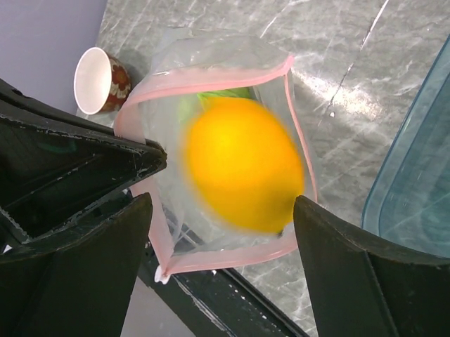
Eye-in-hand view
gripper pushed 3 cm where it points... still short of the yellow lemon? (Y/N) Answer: N
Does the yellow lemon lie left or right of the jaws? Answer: right
